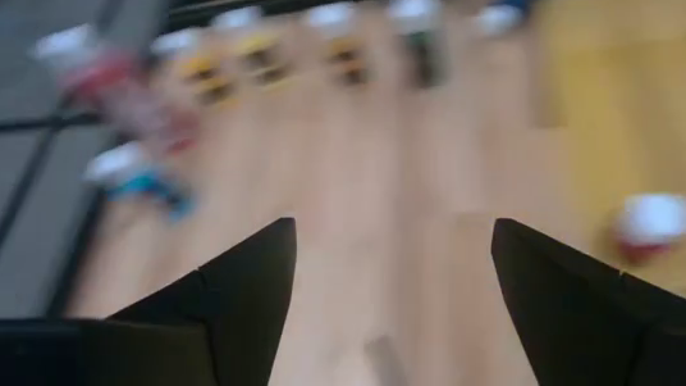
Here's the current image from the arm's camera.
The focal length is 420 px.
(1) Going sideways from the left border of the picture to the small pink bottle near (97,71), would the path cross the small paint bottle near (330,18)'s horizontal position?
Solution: No
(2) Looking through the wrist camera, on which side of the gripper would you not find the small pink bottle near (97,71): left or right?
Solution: Right
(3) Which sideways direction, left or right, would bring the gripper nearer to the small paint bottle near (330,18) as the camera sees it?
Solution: Left
